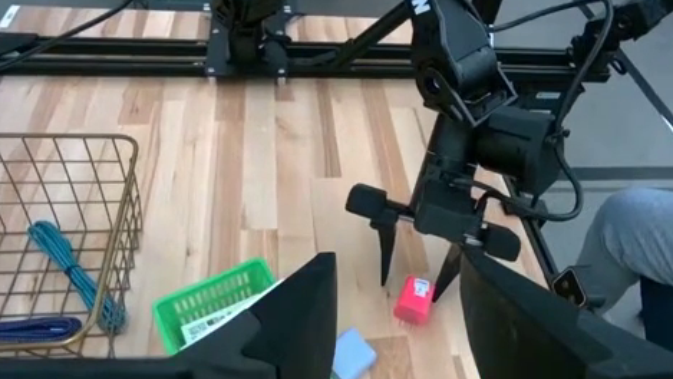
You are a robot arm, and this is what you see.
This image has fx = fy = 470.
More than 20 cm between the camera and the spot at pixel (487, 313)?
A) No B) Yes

A

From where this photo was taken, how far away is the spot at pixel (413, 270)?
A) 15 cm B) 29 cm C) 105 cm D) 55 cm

D

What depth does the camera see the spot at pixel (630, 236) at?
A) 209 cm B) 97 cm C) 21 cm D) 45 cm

B

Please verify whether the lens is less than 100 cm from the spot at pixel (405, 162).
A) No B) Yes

B

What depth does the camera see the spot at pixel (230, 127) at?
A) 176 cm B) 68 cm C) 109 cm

B

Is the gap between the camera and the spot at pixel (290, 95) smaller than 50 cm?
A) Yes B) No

B

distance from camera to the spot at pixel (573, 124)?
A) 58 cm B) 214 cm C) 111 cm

B

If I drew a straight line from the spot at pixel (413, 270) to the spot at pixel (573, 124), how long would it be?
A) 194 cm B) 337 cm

A

